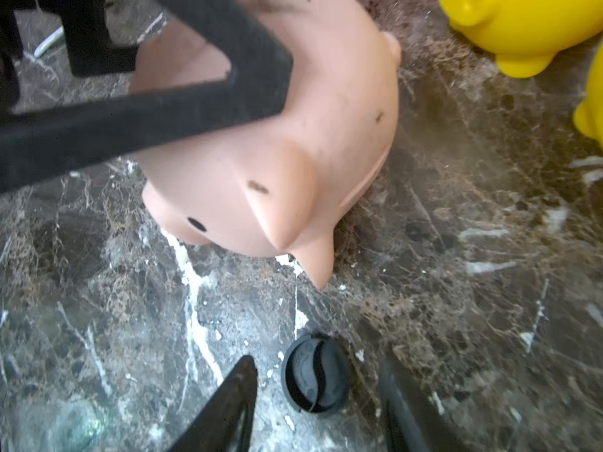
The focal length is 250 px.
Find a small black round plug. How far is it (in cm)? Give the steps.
Position in the image: (316, 380)
Opposite edges: (282, 365), (351, 382)
Size in the image = sqrt((351 - 282)^2 + (382 - 365)^2) = 71 px
Physical size: about 3.7 cm
Distance = focal length * physical size / size in the image = 250 * 3.7 / 71 = 13.0 cm
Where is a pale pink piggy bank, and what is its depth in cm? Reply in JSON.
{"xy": [269, 156], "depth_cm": 7.3}
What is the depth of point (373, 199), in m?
0.155
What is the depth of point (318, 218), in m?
0.094
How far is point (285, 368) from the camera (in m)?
0.133
